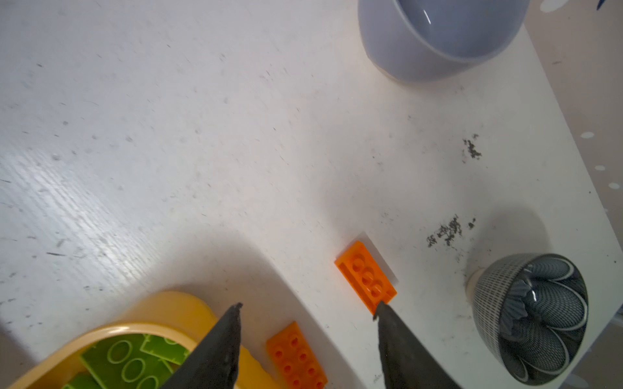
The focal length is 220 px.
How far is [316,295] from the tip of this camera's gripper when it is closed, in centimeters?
12.5

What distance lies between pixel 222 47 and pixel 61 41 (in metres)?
0.110

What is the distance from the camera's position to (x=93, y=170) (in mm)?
166

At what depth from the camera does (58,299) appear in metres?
0.164

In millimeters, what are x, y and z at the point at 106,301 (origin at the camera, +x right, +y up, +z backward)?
(-160, -82, -171)

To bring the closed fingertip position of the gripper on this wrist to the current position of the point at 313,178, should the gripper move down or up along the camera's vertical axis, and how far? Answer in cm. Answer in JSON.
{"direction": "up", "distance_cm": 6.1}

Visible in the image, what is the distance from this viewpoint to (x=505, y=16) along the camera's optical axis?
0.162m

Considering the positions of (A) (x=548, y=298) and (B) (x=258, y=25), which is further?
(A) (x=548, y=298)

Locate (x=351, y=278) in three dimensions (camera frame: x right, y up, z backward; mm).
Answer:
(38, -77, -205)

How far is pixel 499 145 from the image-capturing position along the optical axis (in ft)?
0.837

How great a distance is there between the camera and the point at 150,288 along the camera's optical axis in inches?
7.00

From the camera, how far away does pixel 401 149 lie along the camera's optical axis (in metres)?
0.226

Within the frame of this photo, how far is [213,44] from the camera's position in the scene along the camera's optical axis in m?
0.181

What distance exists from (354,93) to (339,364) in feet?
0.826

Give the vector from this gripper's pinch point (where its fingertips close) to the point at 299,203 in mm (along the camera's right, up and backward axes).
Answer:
(-10, 40, -109)

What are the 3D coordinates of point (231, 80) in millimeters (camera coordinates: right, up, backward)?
(-67, 87, -185)

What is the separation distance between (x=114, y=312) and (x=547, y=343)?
15.82 inches

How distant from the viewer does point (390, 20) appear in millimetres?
143

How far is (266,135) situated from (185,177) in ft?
0.244

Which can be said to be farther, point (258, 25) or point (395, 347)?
point (258, 25)

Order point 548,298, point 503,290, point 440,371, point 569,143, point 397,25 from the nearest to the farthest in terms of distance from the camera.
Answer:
point 440,371 → point 397,25 → point 503,290 → point 548,298 → point 569,143

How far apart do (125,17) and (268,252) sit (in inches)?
8.09

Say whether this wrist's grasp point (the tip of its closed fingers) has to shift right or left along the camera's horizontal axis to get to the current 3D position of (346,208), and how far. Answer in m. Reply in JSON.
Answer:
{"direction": "right", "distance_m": 0.035}

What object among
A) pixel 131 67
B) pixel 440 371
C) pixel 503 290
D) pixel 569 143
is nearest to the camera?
pixel 440 371

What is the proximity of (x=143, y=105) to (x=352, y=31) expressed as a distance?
191 mm

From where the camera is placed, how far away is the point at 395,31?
145 millimetres

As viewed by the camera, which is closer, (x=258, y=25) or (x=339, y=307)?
(x=258, y=25)
